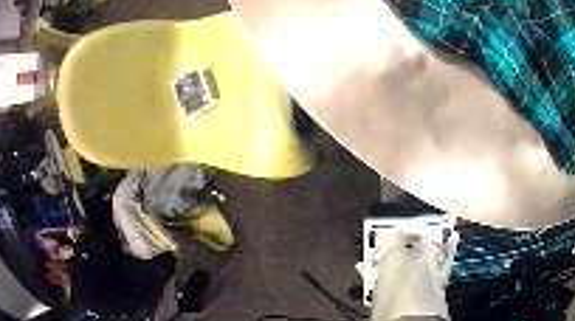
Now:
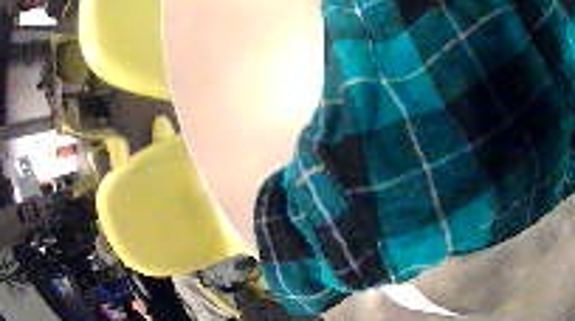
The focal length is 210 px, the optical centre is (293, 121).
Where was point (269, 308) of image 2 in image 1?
[207, 250]
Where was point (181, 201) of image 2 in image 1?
[146, 90]
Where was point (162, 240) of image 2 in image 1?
[116, 123]
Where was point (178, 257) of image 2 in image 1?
[132, 148]
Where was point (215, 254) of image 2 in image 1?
[170, 155]
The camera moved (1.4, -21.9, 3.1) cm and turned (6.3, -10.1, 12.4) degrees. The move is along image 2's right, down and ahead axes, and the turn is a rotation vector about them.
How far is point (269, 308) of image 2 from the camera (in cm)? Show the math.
In image 1: (207, 250)
Lens distortion: too large to triangulate
Estimated depth ≈ 117.3 cm
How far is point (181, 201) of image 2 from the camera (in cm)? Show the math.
In image 1: (146, 90)
Lens distortion: too large to triangulate
Estimated depth ≈ 65.8 cm
